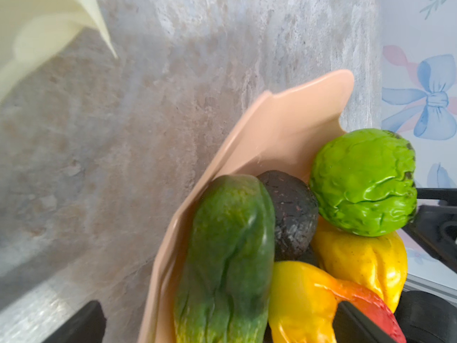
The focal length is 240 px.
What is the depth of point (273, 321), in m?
0.113
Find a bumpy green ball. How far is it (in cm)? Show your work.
Pixel: (363, 189)
Endpoints: (360, 130), (365, 236)
Size in the image = √((365 − 360)² + (236 − 130)²) = 106 px
Actual size ≈ 6.0 cm
Distance = focal length × actual size ÷ size in the image = 240 × 6.0 ÷ 106 = 13.6 cm
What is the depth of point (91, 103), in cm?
10.3
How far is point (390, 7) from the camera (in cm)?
41.8
